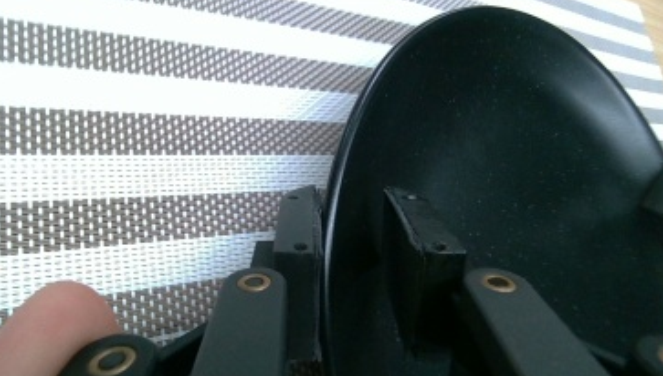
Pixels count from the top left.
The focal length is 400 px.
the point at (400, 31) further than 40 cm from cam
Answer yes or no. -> no
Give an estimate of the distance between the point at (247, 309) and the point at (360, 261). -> 4.1 cm or so.
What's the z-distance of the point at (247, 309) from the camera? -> Estimated at 6.3 cm.
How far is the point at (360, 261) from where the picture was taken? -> I'd estimate 9.8 cm.
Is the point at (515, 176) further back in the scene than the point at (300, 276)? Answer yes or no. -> yes
